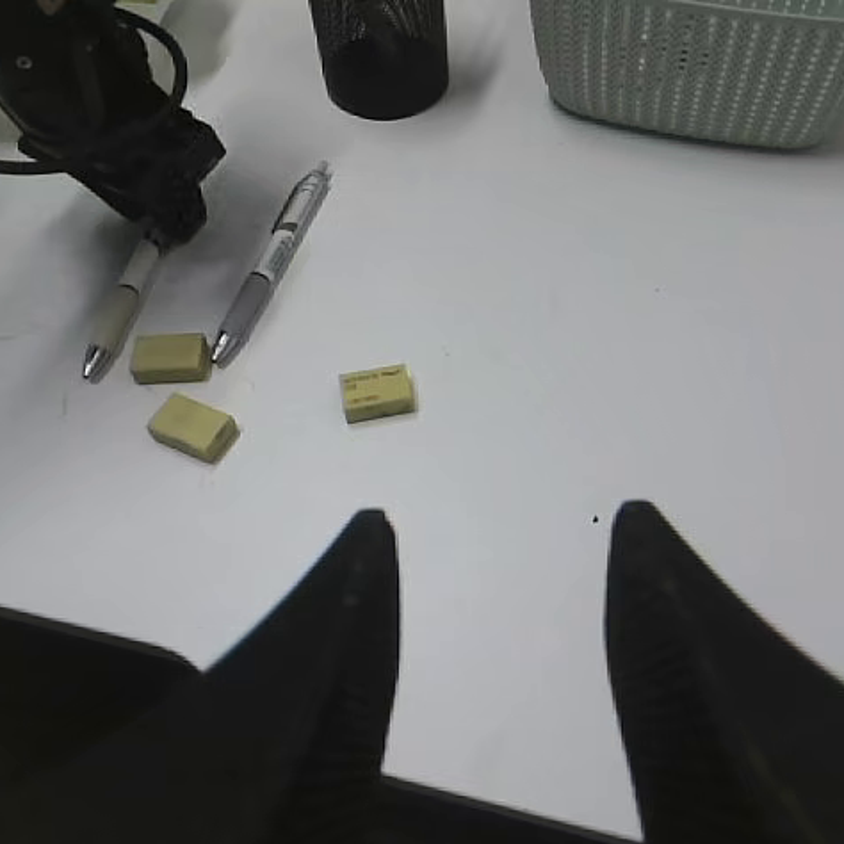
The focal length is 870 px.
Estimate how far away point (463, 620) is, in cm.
34.2
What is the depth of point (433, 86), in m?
0.518
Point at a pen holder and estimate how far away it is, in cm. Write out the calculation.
Location: (381, 48)
Endpoints: (323, 60), (446, 60)
Apparent span = 446 - 323 = 123 px
True span ~ 7.0 cm
Distance from the camera = focal length * true span / apparent span = 870 * 7.0 / 123 = 49.5 cm
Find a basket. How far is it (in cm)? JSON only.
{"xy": [743, 72], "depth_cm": 45.8}
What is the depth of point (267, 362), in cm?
41.3
